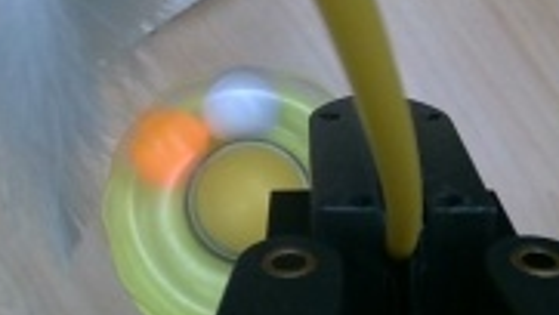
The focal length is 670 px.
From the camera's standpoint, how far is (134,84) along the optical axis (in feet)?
1.263

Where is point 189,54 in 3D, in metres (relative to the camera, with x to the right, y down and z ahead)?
(-0.051, -0.061, 0.392)

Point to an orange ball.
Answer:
(165, 143)

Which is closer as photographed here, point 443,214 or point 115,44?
point 443,214

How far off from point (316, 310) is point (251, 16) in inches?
13.66

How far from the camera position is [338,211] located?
0.082 m

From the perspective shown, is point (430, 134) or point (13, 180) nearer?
point (430, 134)

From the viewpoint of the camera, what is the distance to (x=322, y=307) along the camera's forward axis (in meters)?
0.067

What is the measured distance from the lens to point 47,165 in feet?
1.231

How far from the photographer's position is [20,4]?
37.3 cm

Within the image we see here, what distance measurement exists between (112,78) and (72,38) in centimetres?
3.1

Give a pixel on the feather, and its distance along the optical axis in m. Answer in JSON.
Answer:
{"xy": [13, 60], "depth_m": 0.373}

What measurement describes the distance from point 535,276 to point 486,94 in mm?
377

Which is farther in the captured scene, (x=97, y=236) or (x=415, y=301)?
(x=97, y=236)

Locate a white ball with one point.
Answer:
(239, 103)

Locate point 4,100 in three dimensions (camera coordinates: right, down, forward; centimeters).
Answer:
(-14.8, -3.2, 37.2)

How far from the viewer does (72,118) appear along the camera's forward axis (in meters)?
0.378

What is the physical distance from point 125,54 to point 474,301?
0.332m

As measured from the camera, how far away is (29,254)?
37.2 cm

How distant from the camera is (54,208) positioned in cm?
37.5
